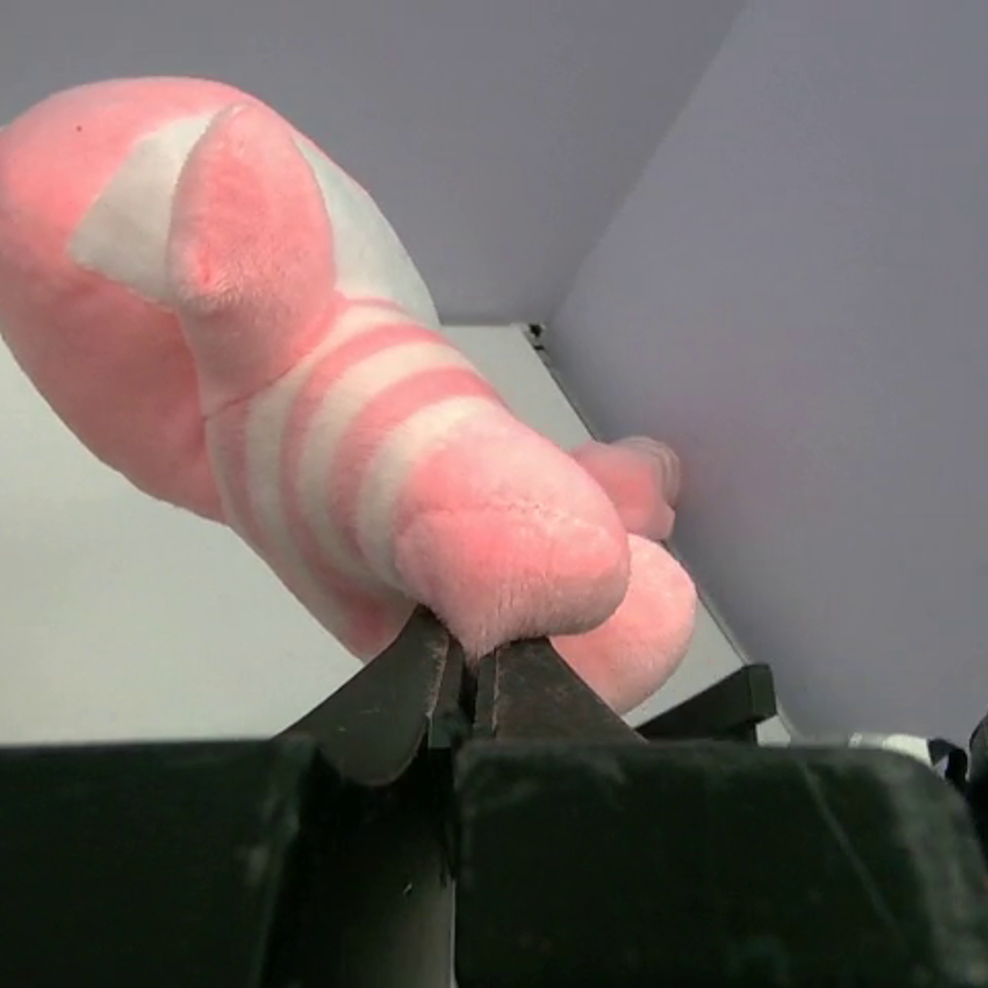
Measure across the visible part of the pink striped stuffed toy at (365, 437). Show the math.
Real size ≈ 15.9 cm
Endpoints: (4, 126), (656, 688)
Size in the image = √((656 - 4)² + (688 - 126)²) = 861 px
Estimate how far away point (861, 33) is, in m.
0.68
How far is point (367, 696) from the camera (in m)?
0.09
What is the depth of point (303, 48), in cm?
60.6
